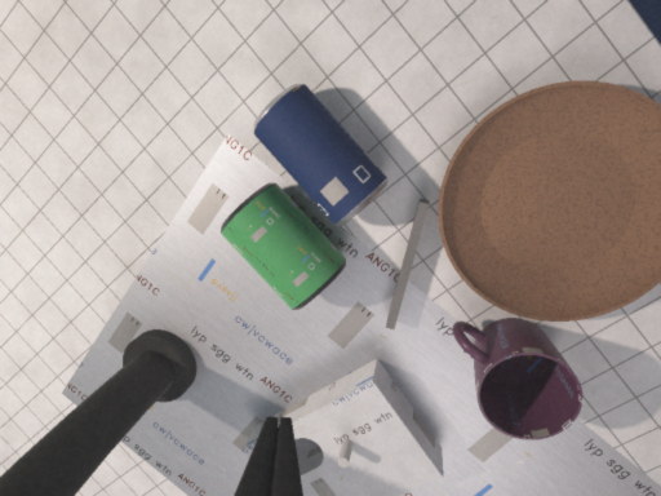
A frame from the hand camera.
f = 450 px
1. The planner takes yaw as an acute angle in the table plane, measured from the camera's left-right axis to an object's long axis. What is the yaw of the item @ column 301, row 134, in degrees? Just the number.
47
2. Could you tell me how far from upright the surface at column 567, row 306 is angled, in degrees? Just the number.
53
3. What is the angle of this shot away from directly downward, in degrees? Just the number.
19
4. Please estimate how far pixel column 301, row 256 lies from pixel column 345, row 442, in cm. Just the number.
21.2
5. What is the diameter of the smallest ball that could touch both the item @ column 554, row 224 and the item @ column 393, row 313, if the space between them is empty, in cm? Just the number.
0.9
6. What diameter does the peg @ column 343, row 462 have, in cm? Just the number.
1.1
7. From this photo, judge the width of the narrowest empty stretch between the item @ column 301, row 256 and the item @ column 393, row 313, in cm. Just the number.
5.4
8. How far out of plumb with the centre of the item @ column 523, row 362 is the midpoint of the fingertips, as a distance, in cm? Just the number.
19.4
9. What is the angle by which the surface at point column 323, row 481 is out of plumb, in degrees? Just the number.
90
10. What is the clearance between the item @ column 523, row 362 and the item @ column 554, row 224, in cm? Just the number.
1.0
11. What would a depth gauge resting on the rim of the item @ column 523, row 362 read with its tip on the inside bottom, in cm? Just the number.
8.0
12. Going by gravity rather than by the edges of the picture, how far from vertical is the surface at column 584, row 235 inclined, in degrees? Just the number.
90
